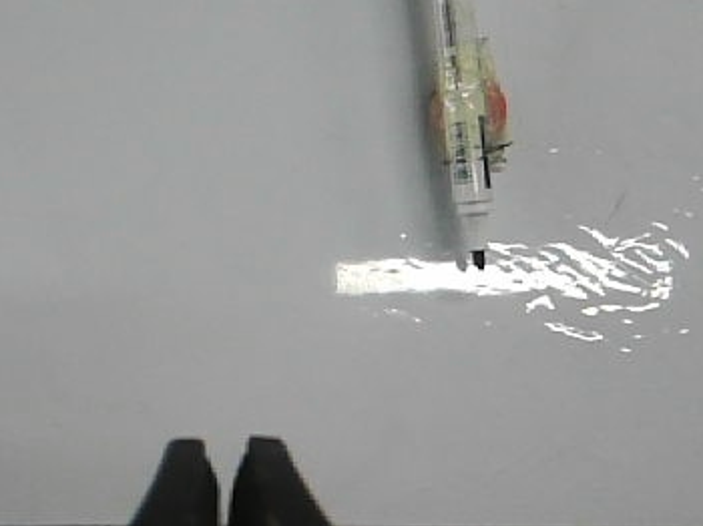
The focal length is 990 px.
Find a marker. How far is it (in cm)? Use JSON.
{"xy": [460, 119], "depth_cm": 37.4}
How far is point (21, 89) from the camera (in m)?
0.41
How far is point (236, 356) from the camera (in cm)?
39.4
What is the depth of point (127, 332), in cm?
39.6
